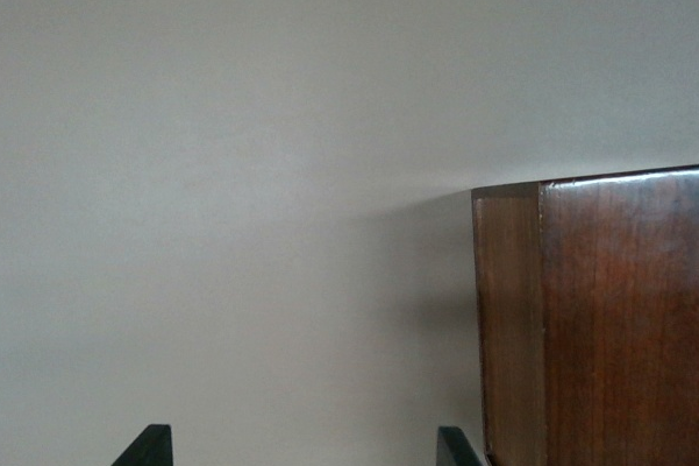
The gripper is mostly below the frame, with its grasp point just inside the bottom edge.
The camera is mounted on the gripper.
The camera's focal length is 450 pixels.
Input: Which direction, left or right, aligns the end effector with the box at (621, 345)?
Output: right
